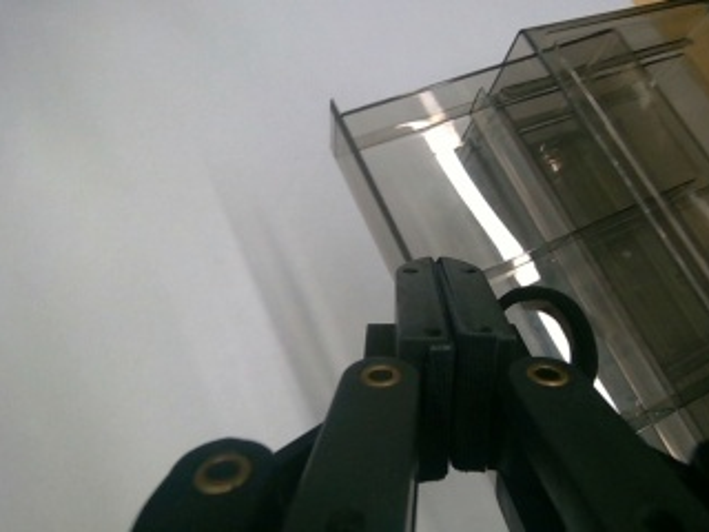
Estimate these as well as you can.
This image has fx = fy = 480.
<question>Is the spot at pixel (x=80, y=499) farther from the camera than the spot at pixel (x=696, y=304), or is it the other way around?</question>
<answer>spot at pixel (x=80, y=499)</answer>
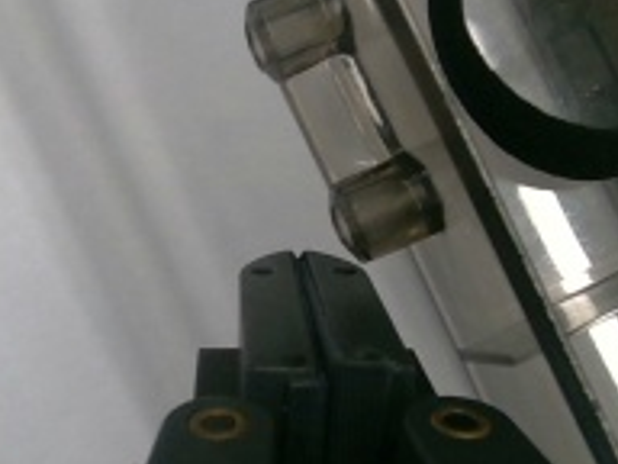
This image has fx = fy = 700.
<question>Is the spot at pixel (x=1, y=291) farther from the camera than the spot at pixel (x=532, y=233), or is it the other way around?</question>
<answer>spot at pixel (x=532, y=233)</answer>
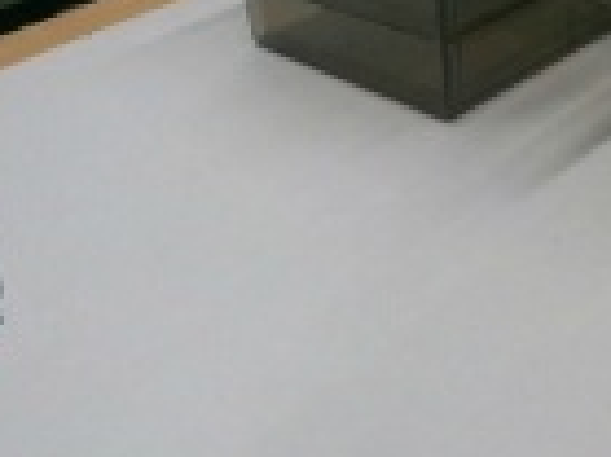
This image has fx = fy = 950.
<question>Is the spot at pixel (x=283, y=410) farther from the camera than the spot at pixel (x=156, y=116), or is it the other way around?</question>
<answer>spot at pixel (x=156, y=116)</answer>
